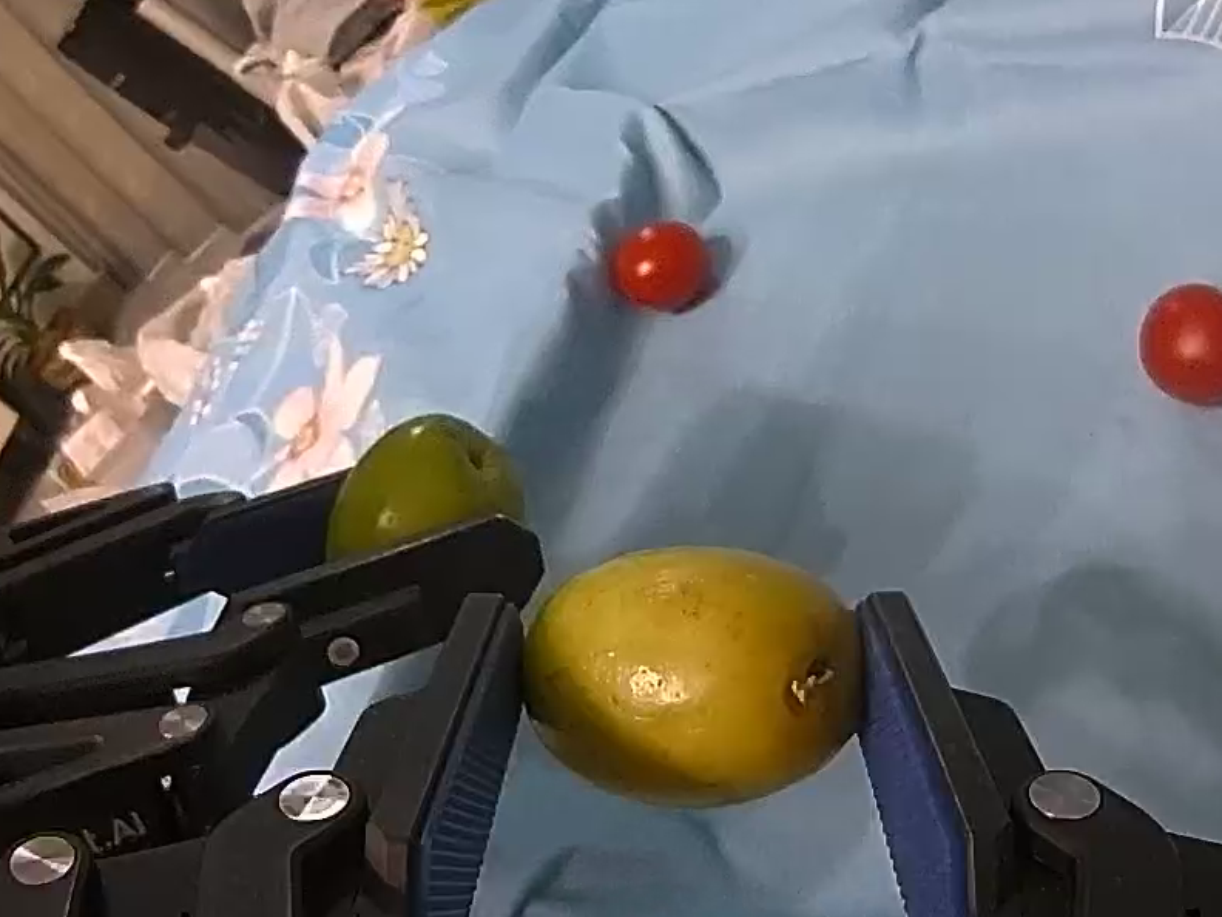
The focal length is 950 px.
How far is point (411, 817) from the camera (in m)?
0.075
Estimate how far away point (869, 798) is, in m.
0.189
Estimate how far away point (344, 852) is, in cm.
7.2
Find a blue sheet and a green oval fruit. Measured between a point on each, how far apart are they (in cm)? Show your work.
Blue sheet: pixel (988, 68), depth ≈ 29.0 cm
Green oval fruit: pixel (679, 675), depth ≈ 10.1 cm
Difference across the image ≈ 16.6 cm
Depth difference = 29.0 - 10.1 = 18.9 cm
Straight-line distance = √(difference across the image² + depth difference²) = √(16.6² + 18.9²) = 25.2 cm
